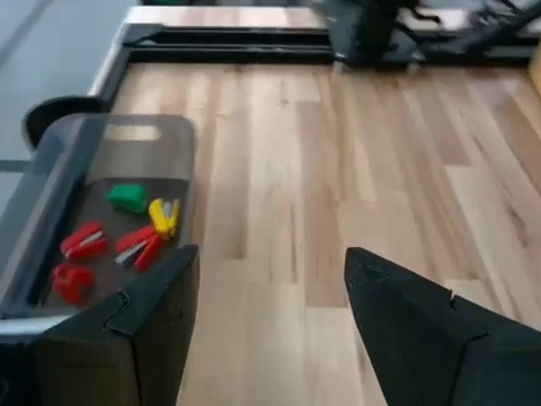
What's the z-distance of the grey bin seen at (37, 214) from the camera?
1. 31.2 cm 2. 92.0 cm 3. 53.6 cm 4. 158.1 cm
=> 1
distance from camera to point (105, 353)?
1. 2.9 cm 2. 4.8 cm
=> 2
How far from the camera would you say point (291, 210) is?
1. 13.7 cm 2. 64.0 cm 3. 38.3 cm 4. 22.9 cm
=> 3
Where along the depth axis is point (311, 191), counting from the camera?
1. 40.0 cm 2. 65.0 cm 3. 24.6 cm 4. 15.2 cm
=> 1
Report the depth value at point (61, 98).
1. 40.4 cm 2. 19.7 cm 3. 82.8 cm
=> 1
